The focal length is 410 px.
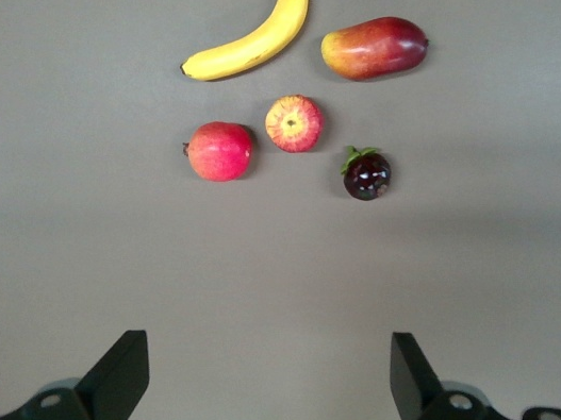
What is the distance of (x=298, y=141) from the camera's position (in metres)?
0.487

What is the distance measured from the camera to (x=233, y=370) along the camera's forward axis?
0.654 metres

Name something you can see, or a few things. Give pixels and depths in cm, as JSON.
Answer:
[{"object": "apple", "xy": [294, 123], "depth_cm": 48.2}]

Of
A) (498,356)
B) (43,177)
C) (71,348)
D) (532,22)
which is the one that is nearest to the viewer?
(532,22)

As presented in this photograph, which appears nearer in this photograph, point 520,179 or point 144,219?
point 520,179

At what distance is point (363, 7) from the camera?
0.496 m

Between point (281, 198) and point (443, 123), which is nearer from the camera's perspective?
point (443, 123)

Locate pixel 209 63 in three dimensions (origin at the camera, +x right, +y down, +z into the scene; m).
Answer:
(-0.088, -0.182, 0.507)

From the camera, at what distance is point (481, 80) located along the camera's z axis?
1.622 feet

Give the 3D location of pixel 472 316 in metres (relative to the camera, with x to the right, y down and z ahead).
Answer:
(0.269, 0.149, 0.572)

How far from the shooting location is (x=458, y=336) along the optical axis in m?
0.582

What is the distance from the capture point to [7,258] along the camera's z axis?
66.4 centimetres

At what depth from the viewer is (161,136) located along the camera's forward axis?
576 mm

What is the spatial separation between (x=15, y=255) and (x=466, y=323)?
691mm

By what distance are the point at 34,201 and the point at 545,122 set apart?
72.0 centimetres

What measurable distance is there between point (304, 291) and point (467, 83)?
0.354 meters

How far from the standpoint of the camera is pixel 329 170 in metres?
0.552

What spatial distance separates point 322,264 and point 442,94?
0.910ft
